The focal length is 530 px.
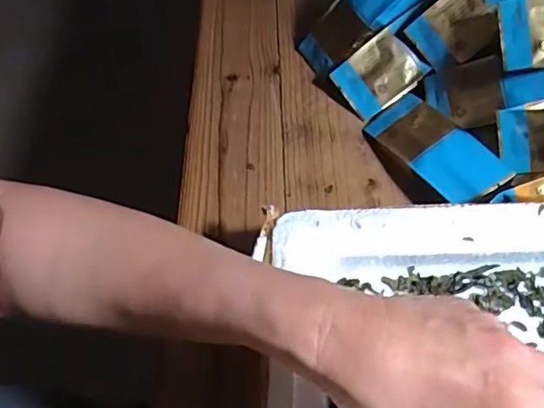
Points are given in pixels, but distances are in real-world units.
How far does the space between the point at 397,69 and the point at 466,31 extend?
67mm

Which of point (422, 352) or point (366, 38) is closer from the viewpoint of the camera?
point (422, 352)

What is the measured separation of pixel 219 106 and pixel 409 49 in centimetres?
18.2

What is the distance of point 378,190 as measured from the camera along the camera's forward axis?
0.431 m

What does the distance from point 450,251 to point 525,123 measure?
0.123 meters

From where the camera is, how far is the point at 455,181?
40.5 cm

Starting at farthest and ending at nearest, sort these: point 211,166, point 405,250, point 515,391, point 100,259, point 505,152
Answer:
point 211,166 > point 505,152 > point 405,250 > point 100,259 > point 515,391

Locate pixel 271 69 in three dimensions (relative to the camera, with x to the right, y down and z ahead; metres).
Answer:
(0.000, -0.133, 0.523)

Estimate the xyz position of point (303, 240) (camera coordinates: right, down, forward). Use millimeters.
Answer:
(22, 23, 349)

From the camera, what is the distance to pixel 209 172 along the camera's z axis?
1.521 feet

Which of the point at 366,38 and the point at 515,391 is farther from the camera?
the point at 366,38

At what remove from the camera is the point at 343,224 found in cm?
35.2

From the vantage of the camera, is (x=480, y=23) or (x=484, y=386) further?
(x=480, y=23)

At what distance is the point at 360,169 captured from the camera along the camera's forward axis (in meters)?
0.443

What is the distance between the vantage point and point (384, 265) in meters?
0.350

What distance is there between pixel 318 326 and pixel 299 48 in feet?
1.197

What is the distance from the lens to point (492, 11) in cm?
41.8

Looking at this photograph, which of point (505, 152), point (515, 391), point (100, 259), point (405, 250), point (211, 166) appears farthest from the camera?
point (211, 166)

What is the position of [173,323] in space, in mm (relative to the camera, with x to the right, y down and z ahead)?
(-48, 59, 276)

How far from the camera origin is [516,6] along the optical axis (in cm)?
38.1

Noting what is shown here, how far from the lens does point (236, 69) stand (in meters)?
0.517

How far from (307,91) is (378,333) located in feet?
1.052

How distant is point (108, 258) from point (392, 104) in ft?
0.963
